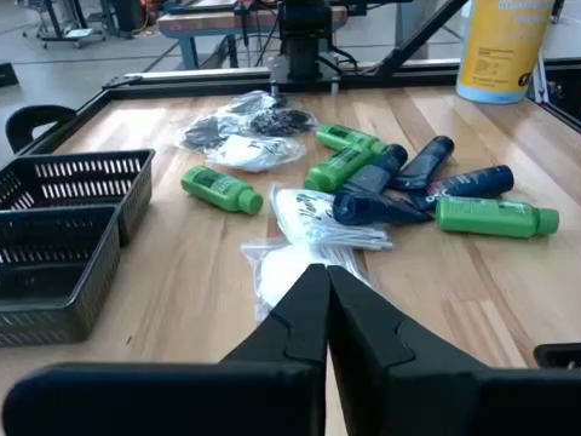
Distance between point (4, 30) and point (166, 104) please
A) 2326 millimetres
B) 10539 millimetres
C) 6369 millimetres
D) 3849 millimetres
C)

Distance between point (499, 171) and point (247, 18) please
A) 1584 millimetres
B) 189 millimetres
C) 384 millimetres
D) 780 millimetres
A)

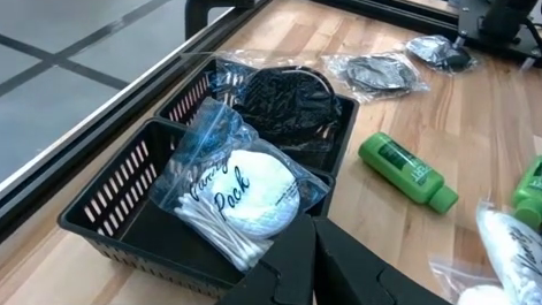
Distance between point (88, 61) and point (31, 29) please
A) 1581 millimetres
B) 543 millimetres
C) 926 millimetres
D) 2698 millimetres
B)

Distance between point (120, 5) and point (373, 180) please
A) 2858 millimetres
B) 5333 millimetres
A)

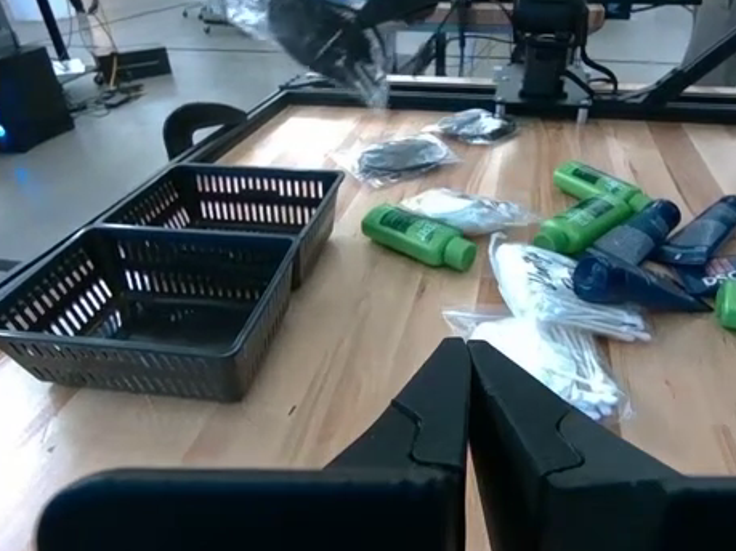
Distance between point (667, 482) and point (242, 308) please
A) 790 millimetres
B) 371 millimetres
B)

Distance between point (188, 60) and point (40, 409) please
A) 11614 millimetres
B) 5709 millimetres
B)

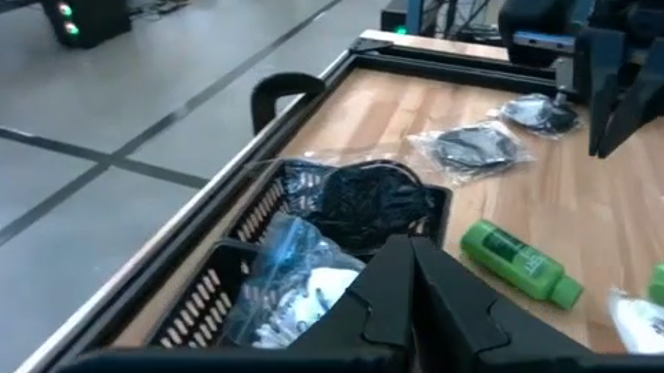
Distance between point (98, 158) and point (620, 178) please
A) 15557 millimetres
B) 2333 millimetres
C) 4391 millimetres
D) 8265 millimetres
B)

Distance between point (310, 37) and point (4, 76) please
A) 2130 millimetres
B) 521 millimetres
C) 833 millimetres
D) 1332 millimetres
A)

